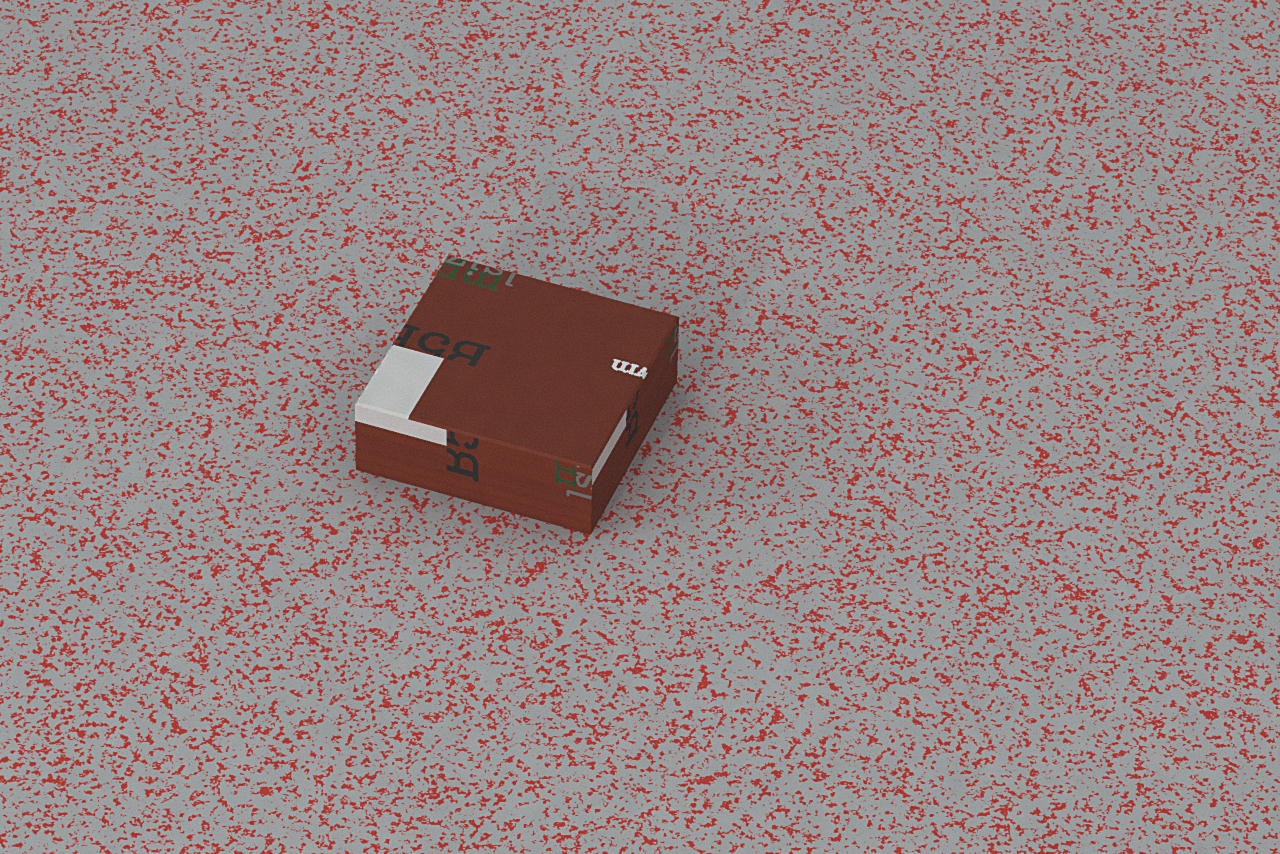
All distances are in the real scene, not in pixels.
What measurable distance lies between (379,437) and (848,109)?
0.786 ft

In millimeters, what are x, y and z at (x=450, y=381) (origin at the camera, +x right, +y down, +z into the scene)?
(-58, -14, 1733)

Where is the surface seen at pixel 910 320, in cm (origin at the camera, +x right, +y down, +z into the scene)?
(8.7, -3.4, 180.3)

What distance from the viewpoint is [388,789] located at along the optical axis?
1.643 m

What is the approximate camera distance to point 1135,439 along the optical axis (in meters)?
1.763

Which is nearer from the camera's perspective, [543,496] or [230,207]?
[543,496]

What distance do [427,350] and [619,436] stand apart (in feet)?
0.221

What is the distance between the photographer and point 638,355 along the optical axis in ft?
5.721

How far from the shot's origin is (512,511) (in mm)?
1730

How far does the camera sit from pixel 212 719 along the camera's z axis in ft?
5.456

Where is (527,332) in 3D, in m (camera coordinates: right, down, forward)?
(-0.035, -0.029, 1.751)

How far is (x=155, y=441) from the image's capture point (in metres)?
1.752

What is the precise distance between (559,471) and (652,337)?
0.208 ft

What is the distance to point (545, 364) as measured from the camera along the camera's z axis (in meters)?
1.740

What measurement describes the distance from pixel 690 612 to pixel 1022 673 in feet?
0.336

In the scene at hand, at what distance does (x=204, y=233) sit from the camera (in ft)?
5.993

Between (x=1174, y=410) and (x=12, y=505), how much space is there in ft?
1.201

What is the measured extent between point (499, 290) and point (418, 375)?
4.7cm

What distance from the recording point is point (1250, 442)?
1.763 metres
